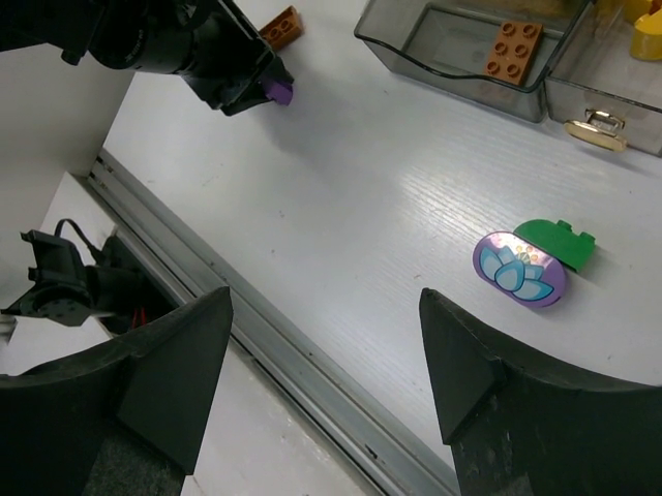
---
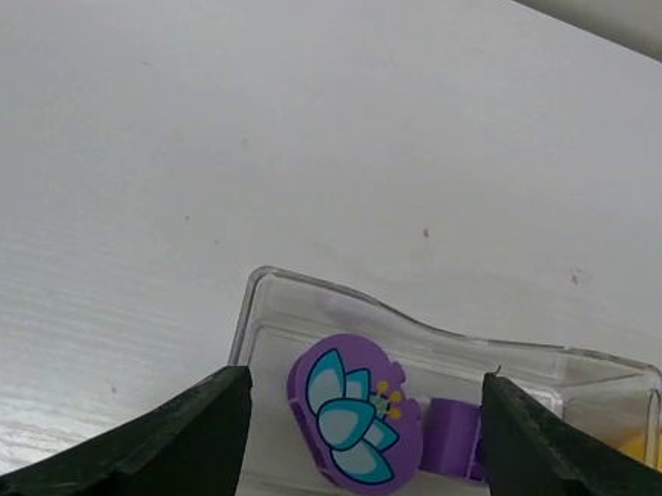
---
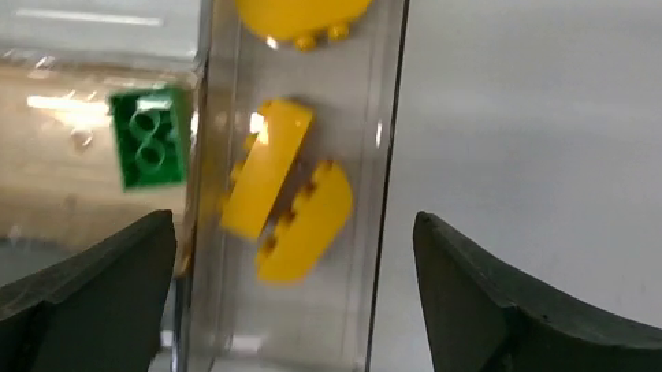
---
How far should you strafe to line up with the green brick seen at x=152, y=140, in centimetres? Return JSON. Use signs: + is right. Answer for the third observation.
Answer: {"right_cm": -7.0}
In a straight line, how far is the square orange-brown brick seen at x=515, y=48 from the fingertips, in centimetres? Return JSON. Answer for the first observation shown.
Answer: {"value_cm": 27.7}
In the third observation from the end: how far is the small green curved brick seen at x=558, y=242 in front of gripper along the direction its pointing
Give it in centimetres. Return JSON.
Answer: {"value_cm": 9.2}
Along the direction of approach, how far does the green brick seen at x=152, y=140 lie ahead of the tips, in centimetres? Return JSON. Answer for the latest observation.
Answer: {"value_cm": 8.6}
